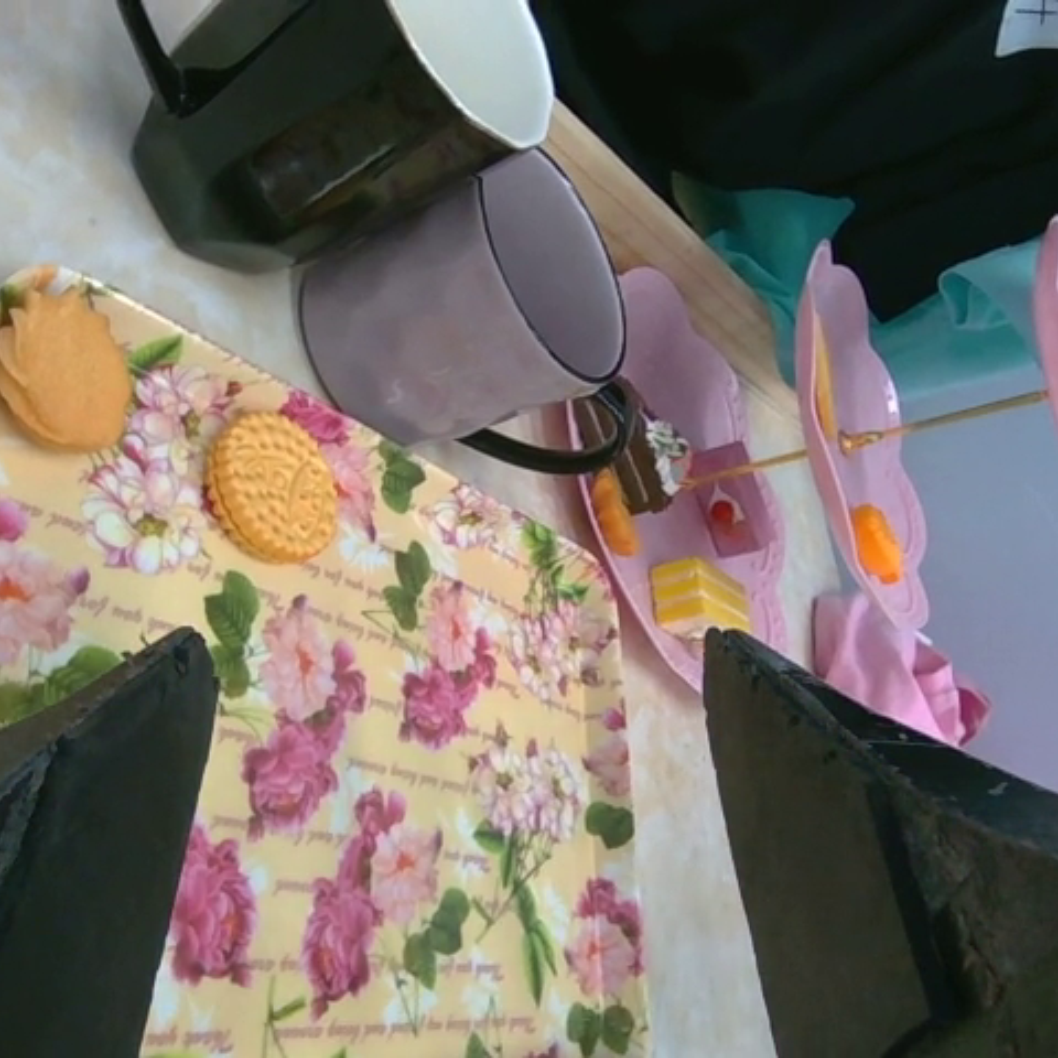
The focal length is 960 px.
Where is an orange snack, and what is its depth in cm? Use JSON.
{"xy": [878, 552], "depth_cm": 45.4}
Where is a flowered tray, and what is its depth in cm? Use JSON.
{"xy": [404, 924], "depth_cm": 29.5}
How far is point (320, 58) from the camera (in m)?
0.240
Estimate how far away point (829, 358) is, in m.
0.480
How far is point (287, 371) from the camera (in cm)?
32.9
